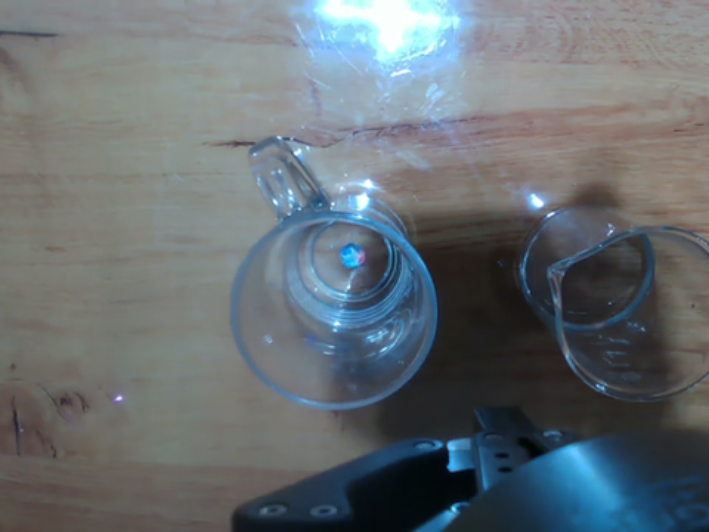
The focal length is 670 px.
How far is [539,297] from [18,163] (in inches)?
13.05

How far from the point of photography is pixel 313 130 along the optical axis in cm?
40.4

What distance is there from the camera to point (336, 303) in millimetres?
412

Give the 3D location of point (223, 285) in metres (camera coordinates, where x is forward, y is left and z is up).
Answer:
(0.431, 0.083, -0.013)

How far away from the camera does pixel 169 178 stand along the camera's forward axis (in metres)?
0.416

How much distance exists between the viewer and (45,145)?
41.5 centimetres

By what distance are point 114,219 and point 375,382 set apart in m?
0.208

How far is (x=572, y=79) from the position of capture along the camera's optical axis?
0.388 meters

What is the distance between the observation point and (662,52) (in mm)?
382

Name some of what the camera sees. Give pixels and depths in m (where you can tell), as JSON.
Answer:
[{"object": "small glass", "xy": [640, 314]}, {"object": "mug", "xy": [334, 306], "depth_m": 0.408}]

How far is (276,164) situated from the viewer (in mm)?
409

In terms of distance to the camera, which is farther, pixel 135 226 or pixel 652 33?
pixel 135 226

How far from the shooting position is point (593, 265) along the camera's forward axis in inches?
16.29

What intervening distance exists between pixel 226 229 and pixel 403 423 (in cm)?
17.2

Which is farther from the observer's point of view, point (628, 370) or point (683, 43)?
point (628, 370)

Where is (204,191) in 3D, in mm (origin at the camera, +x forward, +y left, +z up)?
(416, 92, 46)

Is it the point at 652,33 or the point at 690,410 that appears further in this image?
the point at 690,410
